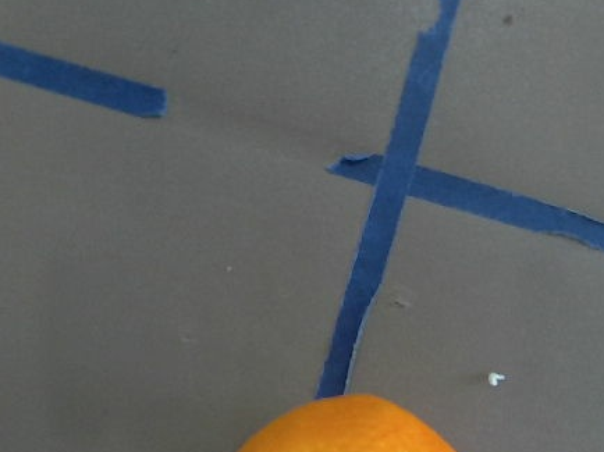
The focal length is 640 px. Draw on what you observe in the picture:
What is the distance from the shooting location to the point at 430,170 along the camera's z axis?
0.20 meters

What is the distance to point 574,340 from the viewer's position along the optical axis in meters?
0.19

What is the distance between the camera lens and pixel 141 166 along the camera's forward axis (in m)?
0.20

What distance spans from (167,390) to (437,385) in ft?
0.26

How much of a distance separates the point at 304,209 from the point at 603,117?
0.324 feet

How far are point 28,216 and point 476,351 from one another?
0.14m

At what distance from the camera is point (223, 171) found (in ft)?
0.64

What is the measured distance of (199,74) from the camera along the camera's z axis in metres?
0.20

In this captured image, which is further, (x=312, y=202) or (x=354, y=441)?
(x=312, y=202)

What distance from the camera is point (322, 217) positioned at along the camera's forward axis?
7.65 inches

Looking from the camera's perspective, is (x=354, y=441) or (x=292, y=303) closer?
(x=354, y=441)

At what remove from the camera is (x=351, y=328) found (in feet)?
0.63

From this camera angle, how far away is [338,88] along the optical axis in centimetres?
19.6

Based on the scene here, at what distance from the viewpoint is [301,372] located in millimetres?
192

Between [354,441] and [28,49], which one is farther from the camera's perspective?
[28,49]

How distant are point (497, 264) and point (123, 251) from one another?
0.369 feet

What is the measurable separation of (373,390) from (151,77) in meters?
0.12

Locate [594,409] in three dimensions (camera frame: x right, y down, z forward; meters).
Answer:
(0.090, 0.057, 0.193)

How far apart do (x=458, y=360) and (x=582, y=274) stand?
0.155 ft

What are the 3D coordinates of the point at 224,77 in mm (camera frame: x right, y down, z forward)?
(-23, -45, 196)

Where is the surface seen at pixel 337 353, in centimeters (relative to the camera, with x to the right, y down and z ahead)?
(1.1, 3.8, 19.2)
